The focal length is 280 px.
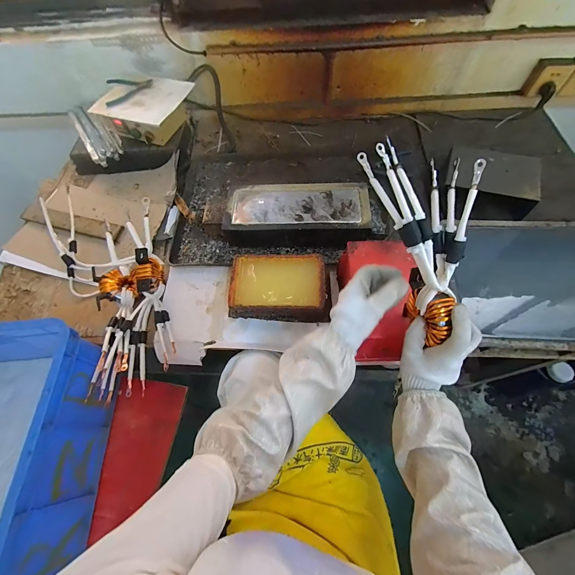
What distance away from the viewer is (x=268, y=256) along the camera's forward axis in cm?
64.0

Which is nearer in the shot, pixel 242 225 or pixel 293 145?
pixel 242 225

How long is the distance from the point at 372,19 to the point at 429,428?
98.2 centimetres

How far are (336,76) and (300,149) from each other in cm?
24.2

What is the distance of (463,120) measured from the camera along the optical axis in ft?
3.065

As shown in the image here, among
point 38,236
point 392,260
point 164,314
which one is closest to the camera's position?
point 392,260

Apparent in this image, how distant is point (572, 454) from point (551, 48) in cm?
148.5

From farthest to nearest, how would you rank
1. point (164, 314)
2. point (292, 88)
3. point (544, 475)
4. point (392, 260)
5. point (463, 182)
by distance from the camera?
point (544, 475), point (292, 88), point (463, 182), point (164, 314), point (392, 260)

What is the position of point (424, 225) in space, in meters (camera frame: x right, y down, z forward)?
(0.177, -0.081, 0.365)

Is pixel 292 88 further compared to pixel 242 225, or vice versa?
pixel 292 88

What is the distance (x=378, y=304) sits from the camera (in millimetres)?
384

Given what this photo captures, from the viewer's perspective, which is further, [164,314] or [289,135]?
[289,135]

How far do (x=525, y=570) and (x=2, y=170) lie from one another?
1.825m

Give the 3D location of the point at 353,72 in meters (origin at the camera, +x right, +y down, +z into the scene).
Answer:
(0.203, -0.655, 0.862)

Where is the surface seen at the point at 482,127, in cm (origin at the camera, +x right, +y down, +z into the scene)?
(63.2, -51.9, 91.8)

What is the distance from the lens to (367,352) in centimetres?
51.3

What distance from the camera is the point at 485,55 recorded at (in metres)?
0.807

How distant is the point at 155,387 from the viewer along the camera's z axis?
2.143 ft

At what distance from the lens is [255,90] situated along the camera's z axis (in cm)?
90.6

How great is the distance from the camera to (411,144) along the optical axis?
0.860 metres

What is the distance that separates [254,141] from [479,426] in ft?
4.678

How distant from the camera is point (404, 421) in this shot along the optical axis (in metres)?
0.396

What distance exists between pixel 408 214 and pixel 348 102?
77.4 centimetres
